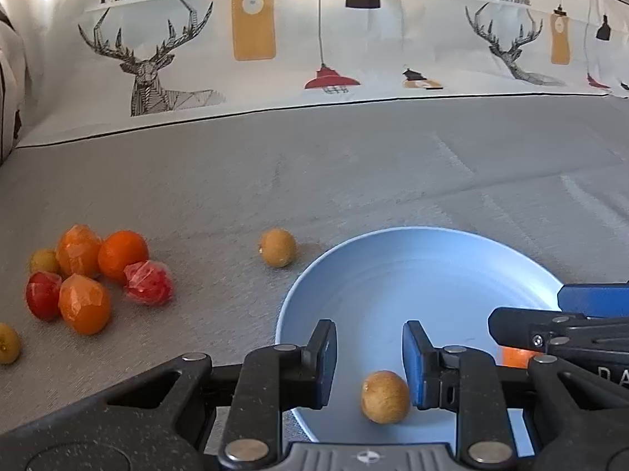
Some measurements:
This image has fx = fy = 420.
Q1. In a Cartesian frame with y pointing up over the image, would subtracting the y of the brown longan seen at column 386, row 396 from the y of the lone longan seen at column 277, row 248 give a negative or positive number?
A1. Positive

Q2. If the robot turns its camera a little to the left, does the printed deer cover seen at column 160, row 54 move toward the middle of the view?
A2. Yes

